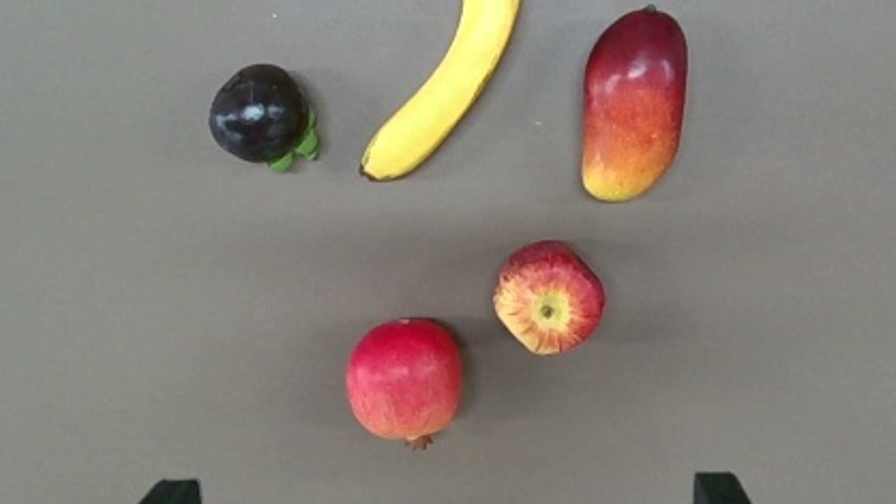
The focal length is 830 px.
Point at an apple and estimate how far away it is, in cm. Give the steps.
Pixel: (549, 294)
Opposite edges: (509, 257), (588, 336)
Size in the image = √((588 - 509)² + (336 - 257)²) = 112 px
True size ≈ 6.9 cm
Depth = focal length · true size / size in the image = 830 · 6.9 / 112 = 51.1 cm
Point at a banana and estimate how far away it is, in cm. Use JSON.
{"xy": [416, 129], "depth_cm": 52.1}
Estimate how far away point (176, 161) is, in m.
0.565
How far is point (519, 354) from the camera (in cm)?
58.4
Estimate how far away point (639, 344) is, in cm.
58.0
